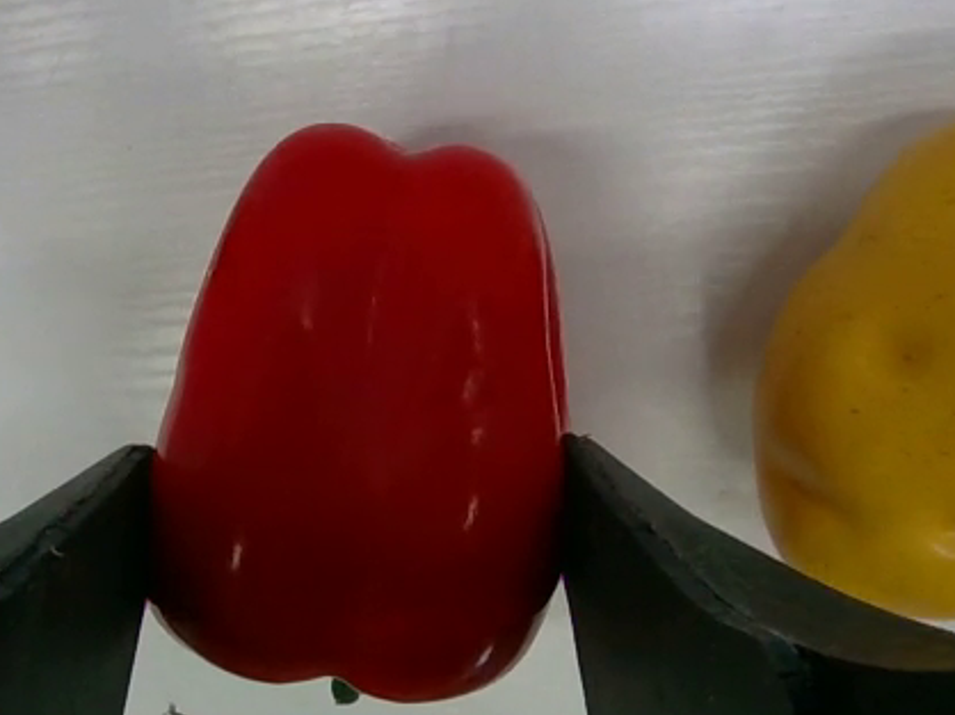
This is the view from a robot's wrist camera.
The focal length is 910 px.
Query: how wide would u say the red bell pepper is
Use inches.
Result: 2.3
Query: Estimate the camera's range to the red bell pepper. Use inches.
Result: 5.0
